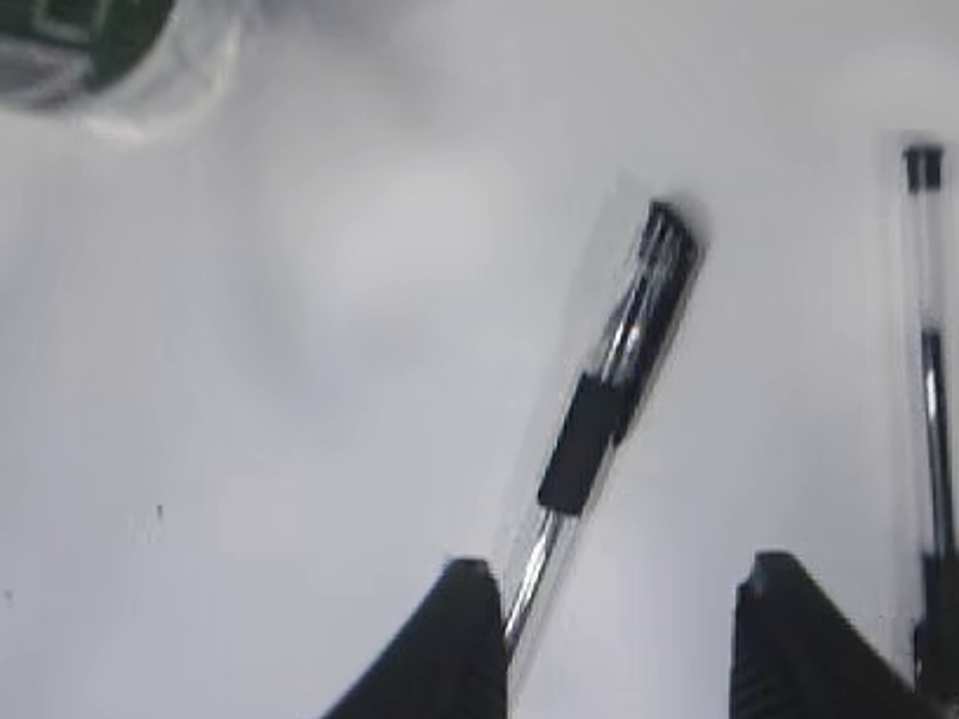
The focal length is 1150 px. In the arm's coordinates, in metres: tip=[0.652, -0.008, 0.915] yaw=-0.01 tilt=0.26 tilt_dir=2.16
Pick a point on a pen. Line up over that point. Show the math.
Pen: at (624, 358)
Going straight down, the gripper lands at: (685, 352)
Offset right in the picture ≈ -0.012 m
Offset up in the picture ≈ 0.000 m
Picture right, in the arm's axes = (cos(yaw), sin(yaw)) = (cos(-0.01), sin(-0.01)) = (1.000, -0.010)
Picture up, in the arm's axes = (-sin(yaw), cos(yaw)) = (0.010, 1.000)
Move = offset right * picture right + offset up * picture up = -0.012 * (1.000, -0.010) + 0.000 * (0.010, 1.000) = (-0.012, 0.000) m
Goal = tip + move = (0.652, -0.008) + (-0.012, 0.000) = (0.640, -0.008) m
Length of the move = sqrt((-0.012)^2 + 0.000^2) = 0.012 m
Lined up to begin with (within 0.02 m)? 0.012 < 0.02, so yes
